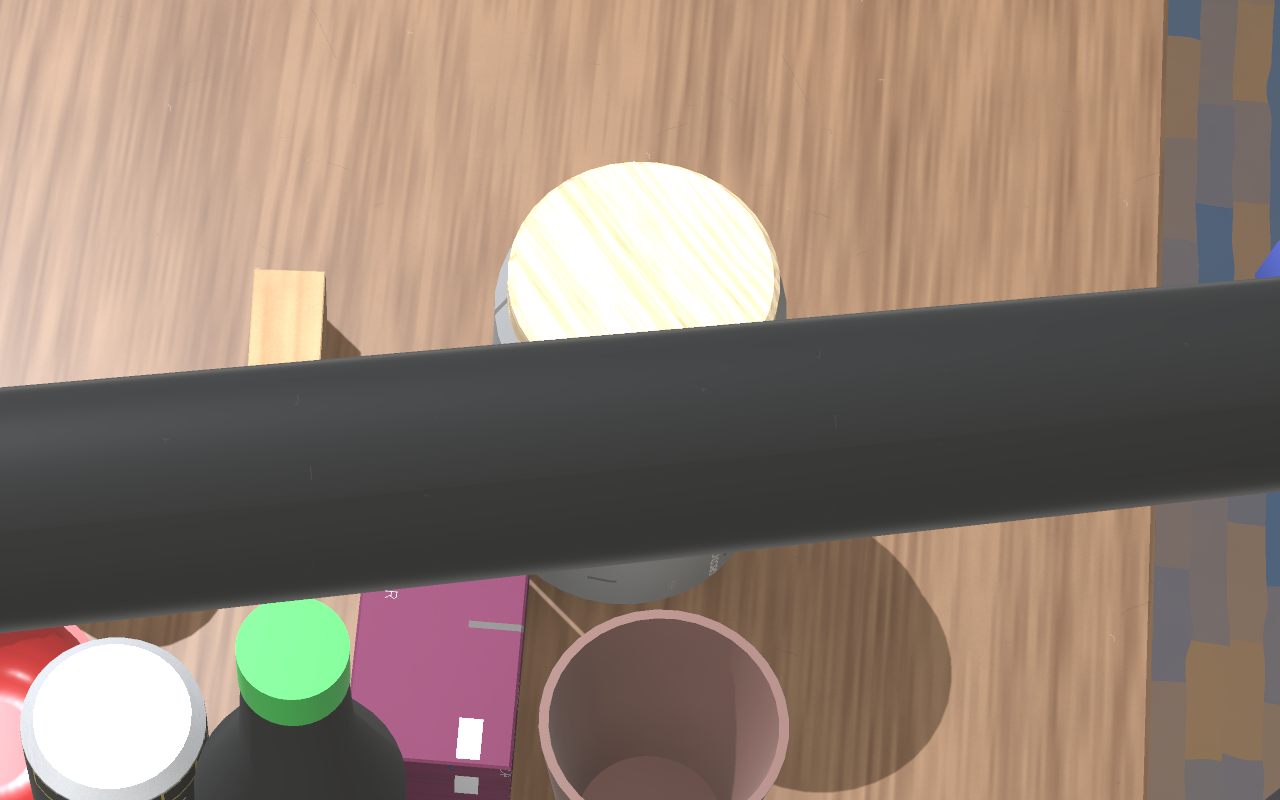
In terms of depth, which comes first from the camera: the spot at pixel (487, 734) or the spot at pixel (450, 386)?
spot at pixel (450, 386)

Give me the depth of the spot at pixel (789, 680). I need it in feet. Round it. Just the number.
4

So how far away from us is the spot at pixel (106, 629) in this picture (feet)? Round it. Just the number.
4

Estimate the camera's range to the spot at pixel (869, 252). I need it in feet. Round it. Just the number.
5

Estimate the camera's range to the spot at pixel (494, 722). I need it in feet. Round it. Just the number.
4

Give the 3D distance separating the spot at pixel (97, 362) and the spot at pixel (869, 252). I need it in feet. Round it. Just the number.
1

